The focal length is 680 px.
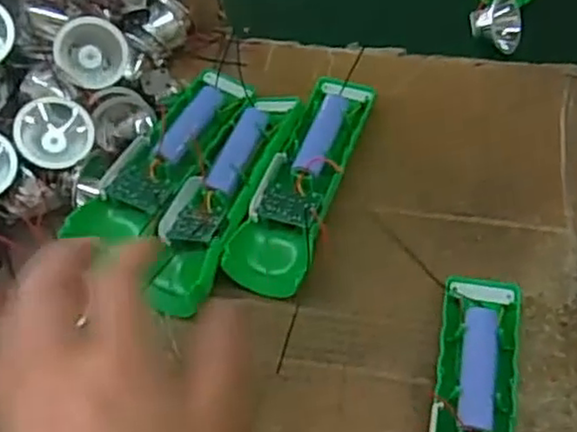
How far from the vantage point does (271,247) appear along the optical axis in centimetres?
40.9

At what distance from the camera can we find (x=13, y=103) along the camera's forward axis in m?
0.413

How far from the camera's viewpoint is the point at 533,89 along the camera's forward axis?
1.447 feet

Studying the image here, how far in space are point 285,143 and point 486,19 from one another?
172mm

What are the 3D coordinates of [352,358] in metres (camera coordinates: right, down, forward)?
(0.036, 0.081, 0.383)

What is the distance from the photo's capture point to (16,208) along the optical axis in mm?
412

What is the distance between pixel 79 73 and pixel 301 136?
5.76 inches

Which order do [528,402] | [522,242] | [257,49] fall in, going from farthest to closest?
1. [257,49]
2. [522,242]
3. [528,402]

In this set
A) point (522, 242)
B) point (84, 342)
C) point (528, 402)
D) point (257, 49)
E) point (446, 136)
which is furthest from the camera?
point (257, 49)

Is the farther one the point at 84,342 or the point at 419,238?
the point at 419,238

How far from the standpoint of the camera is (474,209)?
1.381 feet

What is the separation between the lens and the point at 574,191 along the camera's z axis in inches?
16.16

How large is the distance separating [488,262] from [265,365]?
0.145 m

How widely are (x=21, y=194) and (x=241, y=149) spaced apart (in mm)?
132

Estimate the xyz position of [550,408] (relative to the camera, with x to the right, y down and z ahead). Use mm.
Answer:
(141, 104, 356)

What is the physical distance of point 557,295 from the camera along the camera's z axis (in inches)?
15.04

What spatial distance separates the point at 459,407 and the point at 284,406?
9.4cm

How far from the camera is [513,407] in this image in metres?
0.340

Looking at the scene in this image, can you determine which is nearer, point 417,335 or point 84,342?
point 84,342

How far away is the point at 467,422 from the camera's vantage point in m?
0.331

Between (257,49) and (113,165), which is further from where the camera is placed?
(257,49)

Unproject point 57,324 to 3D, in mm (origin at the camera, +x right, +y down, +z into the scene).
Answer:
(-92, 43, 278)

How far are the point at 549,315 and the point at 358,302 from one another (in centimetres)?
11.0
